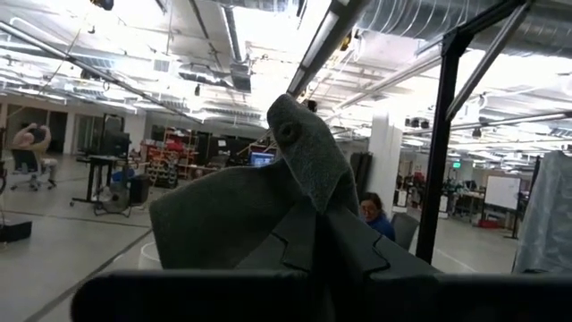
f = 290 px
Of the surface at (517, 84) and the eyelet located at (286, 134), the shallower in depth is the eyelet located at (286, 134).
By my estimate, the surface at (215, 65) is 4.84 m from the camera.
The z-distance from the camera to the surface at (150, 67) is 4.85 m.
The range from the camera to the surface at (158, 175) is 5.74 m.
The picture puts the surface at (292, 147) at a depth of 0.11 m.
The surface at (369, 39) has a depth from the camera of 3.27 m.
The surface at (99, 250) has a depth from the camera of 3.70 m.
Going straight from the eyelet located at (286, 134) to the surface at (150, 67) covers 5.51 m.
